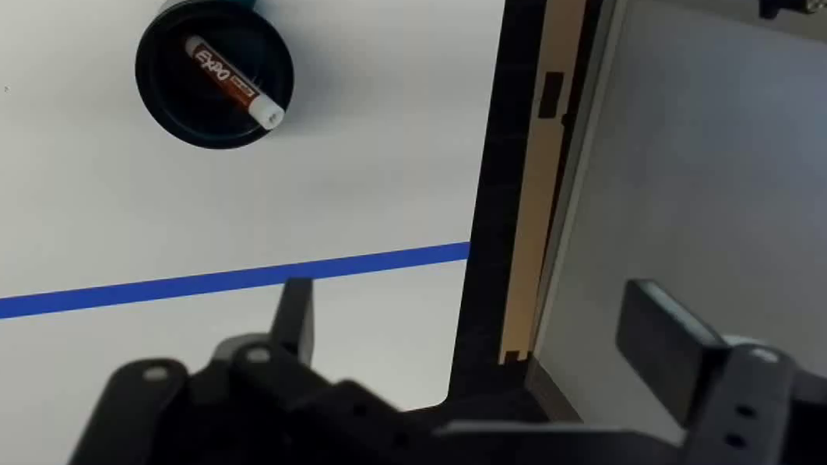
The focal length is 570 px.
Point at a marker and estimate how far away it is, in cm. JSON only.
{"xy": [234, 82], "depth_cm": 39.4}
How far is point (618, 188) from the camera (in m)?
1.338
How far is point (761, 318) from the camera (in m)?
1.017
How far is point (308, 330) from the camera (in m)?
0.144
